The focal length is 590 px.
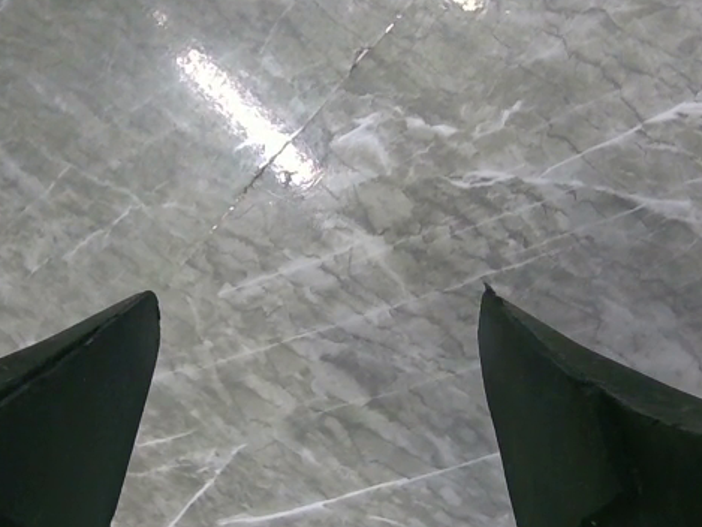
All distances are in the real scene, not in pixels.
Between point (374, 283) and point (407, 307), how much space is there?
0.02 m

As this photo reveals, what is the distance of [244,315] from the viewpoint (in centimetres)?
25.6

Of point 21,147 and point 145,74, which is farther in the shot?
point 21,147

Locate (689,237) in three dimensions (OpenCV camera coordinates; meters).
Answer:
(0.118, -0.009, 0.206)

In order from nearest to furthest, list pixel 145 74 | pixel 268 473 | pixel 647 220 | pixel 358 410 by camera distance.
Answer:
pixel 647 220 → pixel 145 74 → pixel 358 410 → pixel 268 473

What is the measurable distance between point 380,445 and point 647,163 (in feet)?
0.51

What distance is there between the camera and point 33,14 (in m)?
0.24

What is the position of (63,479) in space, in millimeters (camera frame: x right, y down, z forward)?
(-49, 37, 100)

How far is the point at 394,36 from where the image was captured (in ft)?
0.69

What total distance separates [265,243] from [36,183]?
0.11 meters

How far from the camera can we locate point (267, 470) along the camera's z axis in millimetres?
277

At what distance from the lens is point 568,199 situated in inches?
8.35

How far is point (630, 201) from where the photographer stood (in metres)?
0.21

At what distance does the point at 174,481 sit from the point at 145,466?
1.6 cm

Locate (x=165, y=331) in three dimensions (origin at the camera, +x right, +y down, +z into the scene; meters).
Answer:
(-0.085, 0.031, 0.268)

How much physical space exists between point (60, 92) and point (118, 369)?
175 millimetres

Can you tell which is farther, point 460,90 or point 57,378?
point 460,90

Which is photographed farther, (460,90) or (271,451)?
(271,451)

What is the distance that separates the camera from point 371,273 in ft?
0.78

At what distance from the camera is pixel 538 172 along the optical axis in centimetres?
21.2

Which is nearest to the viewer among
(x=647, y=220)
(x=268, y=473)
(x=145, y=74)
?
(x=647, y=220)

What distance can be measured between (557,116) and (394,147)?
59mm

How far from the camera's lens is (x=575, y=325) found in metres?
0.22
